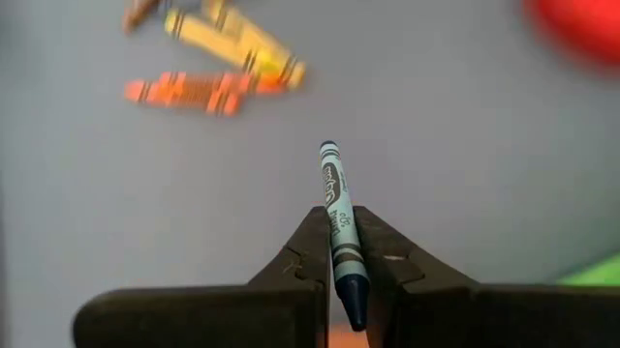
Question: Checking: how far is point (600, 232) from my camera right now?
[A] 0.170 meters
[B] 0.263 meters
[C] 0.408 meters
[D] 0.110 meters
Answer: [A]

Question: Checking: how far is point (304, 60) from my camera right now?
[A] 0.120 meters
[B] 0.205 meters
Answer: [B]

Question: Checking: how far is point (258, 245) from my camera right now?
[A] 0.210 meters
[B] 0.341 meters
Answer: [A]

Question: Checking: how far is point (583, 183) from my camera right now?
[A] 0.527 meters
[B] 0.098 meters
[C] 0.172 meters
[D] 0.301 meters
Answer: [C]

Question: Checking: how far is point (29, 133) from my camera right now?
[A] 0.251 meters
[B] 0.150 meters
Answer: [A]

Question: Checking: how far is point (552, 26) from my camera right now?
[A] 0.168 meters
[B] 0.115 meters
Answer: [A]

